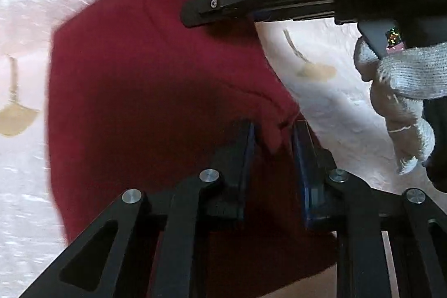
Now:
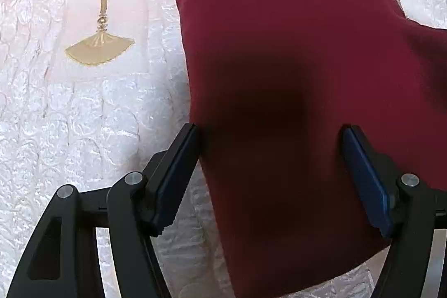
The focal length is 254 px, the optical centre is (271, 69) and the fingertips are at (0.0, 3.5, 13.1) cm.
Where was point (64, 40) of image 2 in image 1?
out of view
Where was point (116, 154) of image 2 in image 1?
[36, 217]
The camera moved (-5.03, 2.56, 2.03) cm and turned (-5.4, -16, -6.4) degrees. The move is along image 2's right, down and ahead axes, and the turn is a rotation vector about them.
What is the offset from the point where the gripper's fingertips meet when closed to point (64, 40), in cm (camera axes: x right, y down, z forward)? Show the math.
In image 1: out of view, so can't triangulate
Depth ≈ 19.1 cm
Right of the camera ≈ -20.8 cm
Down from the camera ≈ -2.9 cm
From the fingertips = (right, down, depth) - fingertips = (-20.8, -2.9, 19.1) - (0.0, 3.5, 13.1) = (-20.8, -6.4, 6.0) cm
Would closing now pinch that exact spot? no
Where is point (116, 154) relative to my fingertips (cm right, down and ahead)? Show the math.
In image 1: (36, 217)
Lens distortion: too large to triangulate
Depth ≈ 13.6 cm
Right of the camera ≈ -10.1 cm
Down from the camera ≈ 5.6 cm
From the fingertips = (right, down, depth) - fingertips = (-10.1, 5.6, 13.6) - (0.0, 3.5, 13.1) = (-10.1, 2.1, 0.5) cm
Would closing now pinch that exact spot? no
